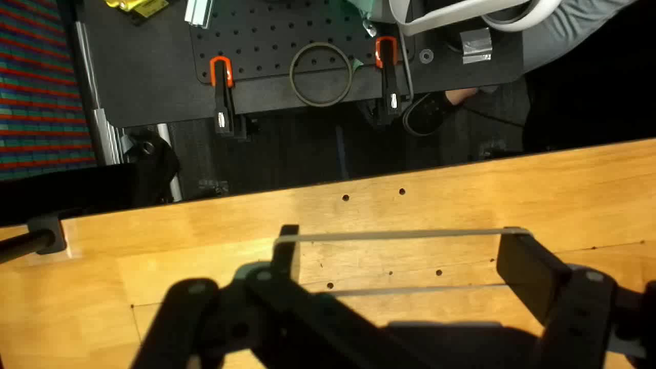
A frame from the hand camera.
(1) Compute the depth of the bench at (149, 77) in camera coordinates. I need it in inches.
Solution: 21.9
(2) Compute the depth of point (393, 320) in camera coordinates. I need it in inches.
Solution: 21.9
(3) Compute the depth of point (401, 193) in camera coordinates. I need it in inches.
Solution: 20.7
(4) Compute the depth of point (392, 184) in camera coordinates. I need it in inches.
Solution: 20.6
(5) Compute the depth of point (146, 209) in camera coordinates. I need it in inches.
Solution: 21.2
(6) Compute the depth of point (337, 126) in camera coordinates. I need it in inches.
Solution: 51.4
